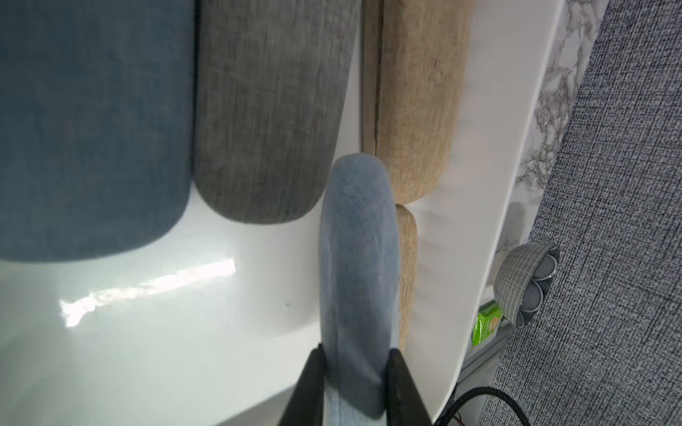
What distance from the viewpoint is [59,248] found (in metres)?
0.076

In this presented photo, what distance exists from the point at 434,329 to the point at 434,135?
5.08 inches

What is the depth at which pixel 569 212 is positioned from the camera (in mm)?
449

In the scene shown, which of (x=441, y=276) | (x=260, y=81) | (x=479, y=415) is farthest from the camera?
(x=479, y=415)

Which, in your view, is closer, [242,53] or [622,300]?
[242,53]

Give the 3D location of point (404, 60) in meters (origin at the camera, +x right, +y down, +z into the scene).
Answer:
(0.030, -0.065, 0.121)

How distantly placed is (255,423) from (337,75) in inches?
7.77

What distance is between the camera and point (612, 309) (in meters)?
0.409

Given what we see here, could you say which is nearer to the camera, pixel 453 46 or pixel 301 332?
pixel 453 46

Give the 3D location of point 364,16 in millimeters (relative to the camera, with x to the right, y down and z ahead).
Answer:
(12, -88, 127)

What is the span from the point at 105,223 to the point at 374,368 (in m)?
0.088

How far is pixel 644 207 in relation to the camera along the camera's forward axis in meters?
0.377

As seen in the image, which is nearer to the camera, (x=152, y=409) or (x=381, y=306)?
(x=381, y=306)

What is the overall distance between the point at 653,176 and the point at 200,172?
22.30 inches

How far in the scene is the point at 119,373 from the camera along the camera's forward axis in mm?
125

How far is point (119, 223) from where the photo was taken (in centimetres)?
8.1

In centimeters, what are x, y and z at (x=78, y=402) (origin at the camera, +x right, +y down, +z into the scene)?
(-11.5, 7.8, 11.9)

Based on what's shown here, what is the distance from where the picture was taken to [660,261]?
367mm

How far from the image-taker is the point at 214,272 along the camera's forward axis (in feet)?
0.448

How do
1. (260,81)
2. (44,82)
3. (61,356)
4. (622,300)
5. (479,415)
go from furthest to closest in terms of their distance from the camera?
(479,415)
(622,300)
(61,356)
(260,81)
(44,82)

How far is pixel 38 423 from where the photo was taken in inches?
4.50

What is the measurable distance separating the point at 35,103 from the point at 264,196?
0.059m

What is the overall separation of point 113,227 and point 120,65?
0.042 m
